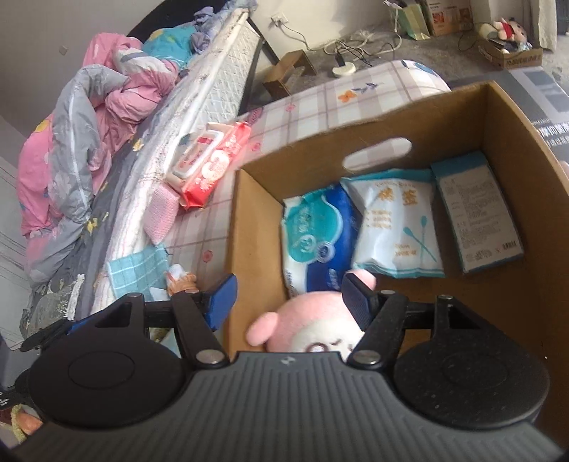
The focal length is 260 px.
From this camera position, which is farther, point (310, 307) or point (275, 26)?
point (275, 26)

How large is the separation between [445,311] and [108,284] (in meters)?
0.557

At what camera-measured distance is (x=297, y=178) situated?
0.304 m

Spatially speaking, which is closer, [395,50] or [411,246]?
[411,246]

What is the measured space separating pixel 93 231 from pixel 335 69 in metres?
1.387

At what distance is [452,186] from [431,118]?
79 mm

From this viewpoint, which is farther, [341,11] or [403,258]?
[341,11]

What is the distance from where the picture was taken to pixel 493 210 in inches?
8.48

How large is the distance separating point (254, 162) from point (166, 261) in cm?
29.1

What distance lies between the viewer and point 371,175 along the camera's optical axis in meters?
0.282

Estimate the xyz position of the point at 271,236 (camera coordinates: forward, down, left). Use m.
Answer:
(0.294, 0.023, 0.018)

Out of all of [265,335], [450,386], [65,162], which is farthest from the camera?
[65,162]

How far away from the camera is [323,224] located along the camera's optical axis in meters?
0.279

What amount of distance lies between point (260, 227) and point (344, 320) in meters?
0.132

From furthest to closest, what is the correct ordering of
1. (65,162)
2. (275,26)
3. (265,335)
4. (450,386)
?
1. (275,26)
2. (65,162)
3. (265,335)
4. (450,386)

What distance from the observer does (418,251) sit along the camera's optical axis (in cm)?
22.7

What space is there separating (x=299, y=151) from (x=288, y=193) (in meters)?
0.066

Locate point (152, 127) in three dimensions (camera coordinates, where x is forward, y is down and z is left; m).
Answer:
(0.801, -0.307, 0.469)

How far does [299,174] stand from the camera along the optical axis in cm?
29.9

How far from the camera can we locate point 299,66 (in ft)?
4.551

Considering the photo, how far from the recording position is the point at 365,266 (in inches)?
9.19

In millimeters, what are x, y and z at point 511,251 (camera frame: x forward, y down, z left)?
(187, 34, -216)

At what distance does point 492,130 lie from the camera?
20.9cm
